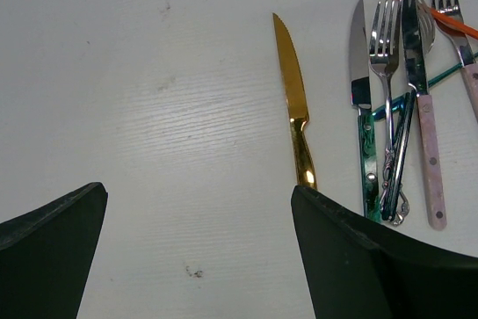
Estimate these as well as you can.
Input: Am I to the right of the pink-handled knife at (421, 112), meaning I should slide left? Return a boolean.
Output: false
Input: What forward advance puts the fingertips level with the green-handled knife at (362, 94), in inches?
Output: about 6.4 in
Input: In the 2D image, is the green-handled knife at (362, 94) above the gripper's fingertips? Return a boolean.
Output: true
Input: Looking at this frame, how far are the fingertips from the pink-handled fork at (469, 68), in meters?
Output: about 0.297 m
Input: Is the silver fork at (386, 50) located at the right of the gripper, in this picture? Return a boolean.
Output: true
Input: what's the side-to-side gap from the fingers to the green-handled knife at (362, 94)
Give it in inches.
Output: right by 5.7 in
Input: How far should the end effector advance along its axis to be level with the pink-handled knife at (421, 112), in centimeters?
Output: about 13.4 cm
